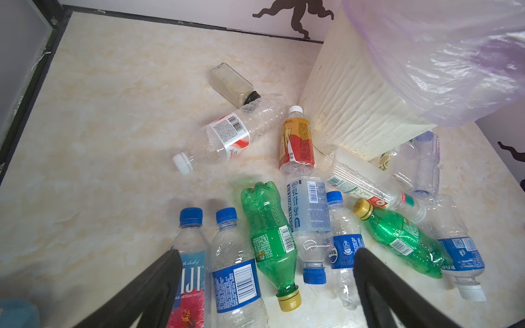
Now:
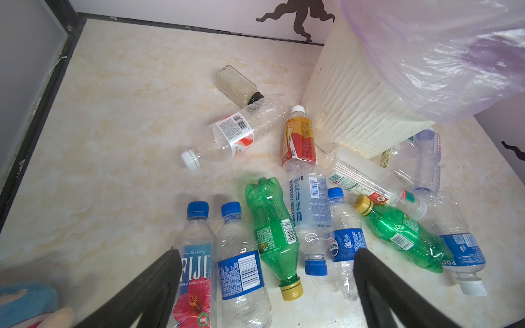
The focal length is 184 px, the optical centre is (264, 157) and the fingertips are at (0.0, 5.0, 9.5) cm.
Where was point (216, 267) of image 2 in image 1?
[211, 278]
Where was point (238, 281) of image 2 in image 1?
[233, 294]
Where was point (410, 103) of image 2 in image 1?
[414, 106]
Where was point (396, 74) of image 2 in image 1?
[400, 75]
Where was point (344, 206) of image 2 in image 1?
[343, 210]
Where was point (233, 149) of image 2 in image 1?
[229, 151]
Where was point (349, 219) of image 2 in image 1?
[348, 224]
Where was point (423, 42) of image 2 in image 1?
[431, 42]
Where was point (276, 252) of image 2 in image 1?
[273, 261]
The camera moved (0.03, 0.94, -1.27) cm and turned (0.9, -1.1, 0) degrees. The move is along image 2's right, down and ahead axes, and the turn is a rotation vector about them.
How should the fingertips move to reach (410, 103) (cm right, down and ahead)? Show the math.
Same point in image 1: (414, 106)
Lens distortion: small
With the camera's turn undone = (414, 106) rotated by (-0.9, 1.1, 0) degrees = (419, 108)
Disparity in x = 419 - 410 = 9 px, too small to triangulate
Depth by eye ≈ 21.5 cm
Right of the camera ≈ 17.1 cm
Down from the camera ≈ -6.0 cm
From the fingertips = (right, down, depth) - fingertips = (17.1, -6.0, 21.5) - (0.0, 5.0, 9.5) = (17.1, -11.0, 12.0) cm
Between the fingers? no
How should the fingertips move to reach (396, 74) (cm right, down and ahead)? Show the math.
Same point in image 1: (400, 75)
Lens distortion: small
With the camera's turn undone = (400, 75) rotated by (-0.9, 1.1, 0) degrees = (405, 77)
Disparity in x = 405 - 396 = 9 px, too small to triangulate
Depth by eye ≈ 20.6 cm
Right of the camera ≈ 14.8 cm
Down from the camera ≈ -8.8 cm
From the fingertips = (right, down, depth) - fingertips = (14.8, -8.8, 20.6) - (0.0, 5.0, 9.5) = (14.8, -13.8, 11.1) cm
Between the fingers? no
